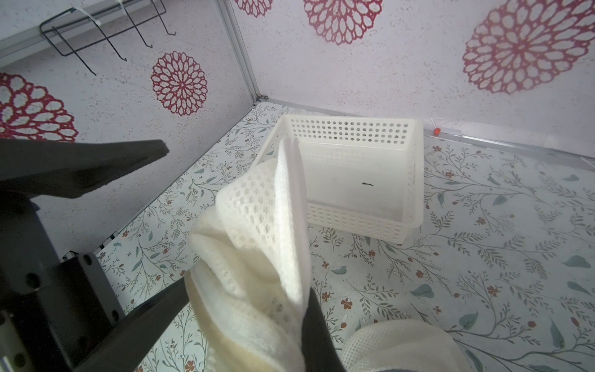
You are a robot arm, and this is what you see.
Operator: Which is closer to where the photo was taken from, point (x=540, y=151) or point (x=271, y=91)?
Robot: Point (x=540, y=151), by the look of it.
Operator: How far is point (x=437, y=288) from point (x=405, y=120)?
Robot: Somewhere around 31.3cm.
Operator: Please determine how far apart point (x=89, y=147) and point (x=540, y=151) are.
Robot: I'd say 71.0cm.
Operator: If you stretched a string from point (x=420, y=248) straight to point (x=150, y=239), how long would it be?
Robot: ~60.3cm
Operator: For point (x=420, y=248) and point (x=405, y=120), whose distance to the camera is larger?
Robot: My answer is point (x=405, y=120).
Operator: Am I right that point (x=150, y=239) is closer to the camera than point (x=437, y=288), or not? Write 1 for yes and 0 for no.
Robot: 0
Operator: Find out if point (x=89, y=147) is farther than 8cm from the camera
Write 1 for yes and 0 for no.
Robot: 1
